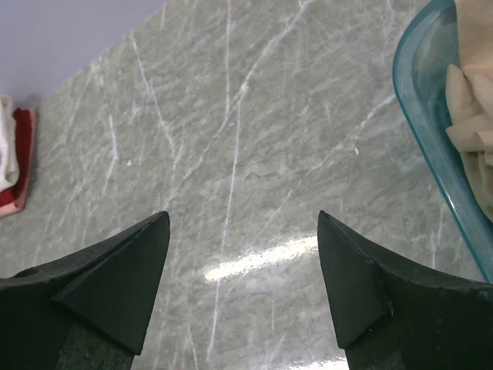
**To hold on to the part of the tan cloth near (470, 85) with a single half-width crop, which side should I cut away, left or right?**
Left

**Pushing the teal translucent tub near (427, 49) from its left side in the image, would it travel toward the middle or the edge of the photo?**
The edge

